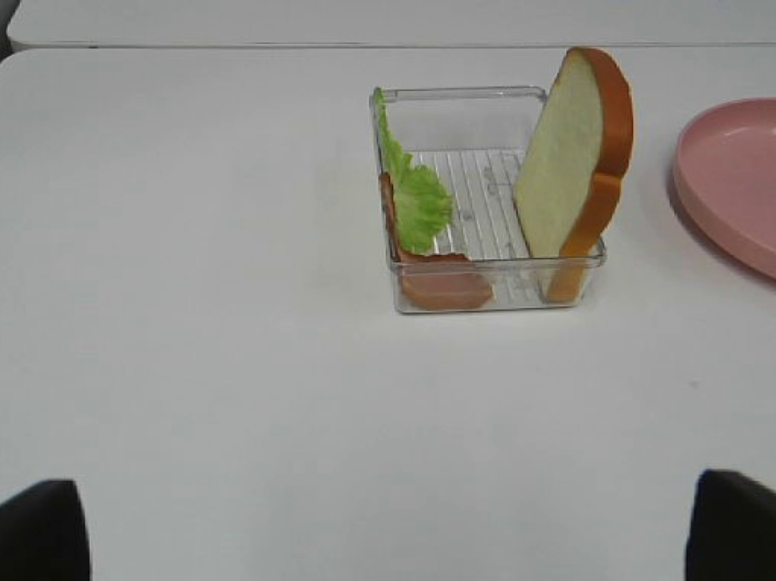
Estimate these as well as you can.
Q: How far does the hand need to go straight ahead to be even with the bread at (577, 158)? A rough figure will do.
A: 347mm forward.
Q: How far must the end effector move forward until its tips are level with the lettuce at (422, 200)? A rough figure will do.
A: Roughly 422mm ahead of the tips.
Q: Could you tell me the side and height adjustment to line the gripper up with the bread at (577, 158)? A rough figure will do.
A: 117mm to the right and 10mm up, roughly.
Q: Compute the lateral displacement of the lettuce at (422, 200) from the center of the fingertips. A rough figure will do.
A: About 31mm to the right.
